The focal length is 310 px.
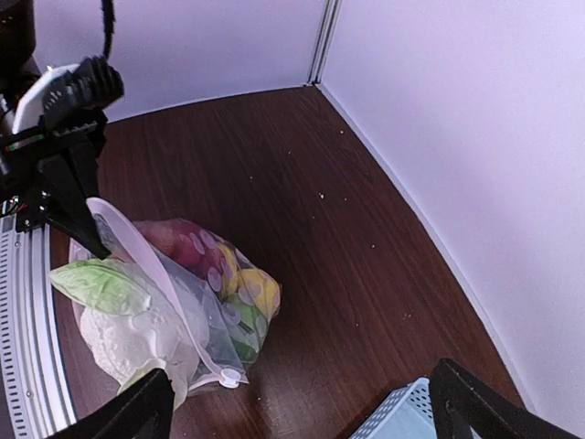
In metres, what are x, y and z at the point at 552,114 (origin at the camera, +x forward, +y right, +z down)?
(0.330, 0.375, -0.151)

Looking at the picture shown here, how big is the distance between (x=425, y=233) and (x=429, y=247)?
0.107 ft

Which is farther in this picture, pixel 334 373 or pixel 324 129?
pixel 324 129

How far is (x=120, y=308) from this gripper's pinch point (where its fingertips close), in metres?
0.16

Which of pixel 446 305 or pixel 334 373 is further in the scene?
pixel 446 305

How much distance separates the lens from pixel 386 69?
61.4 centimetres

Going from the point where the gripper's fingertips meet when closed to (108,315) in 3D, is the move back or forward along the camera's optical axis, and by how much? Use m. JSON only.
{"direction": "forward", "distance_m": 0.092}

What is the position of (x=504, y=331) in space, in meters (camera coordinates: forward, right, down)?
(0.485, 0.404, 0.223)

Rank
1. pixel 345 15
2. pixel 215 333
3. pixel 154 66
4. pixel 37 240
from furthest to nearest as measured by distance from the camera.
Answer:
1. pixel 345 15
2. pixel 154 66
3. pixel 37 240
4. pixel 215 333

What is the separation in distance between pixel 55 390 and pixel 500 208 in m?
0.78

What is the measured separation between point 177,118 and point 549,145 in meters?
0.73

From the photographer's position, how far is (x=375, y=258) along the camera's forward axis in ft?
1.79

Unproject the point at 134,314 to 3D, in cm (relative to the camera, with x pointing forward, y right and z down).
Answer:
(19.5, -11.7, 6.9)

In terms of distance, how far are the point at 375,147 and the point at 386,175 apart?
87mm

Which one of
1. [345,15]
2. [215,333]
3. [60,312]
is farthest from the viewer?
[345,15]

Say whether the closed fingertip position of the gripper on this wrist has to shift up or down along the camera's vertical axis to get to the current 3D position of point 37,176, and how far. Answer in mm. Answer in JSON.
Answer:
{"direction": "up", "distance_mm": 81}

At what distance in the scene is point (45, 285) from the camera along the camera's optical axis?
15.46 inches

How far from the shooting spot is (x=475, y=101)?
0.45 meters

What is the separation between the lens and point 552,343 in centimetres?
38.6

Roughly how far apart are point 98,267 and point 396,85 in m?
0.63

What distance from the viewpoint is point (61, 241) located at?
17.43 inches

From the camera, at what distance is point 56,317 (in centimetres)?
37.2

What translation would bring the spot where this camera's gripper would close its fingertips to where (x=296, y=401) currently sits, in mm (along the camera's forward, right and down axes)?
(296, -2, 206)

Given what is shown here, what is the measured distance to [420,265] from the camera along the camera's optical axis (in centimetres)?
55.3

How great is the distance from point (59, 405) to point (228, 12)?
0.82m

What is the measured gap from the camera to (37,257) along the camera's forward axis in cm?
41.3

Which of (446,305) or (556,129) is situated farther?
(446,305)
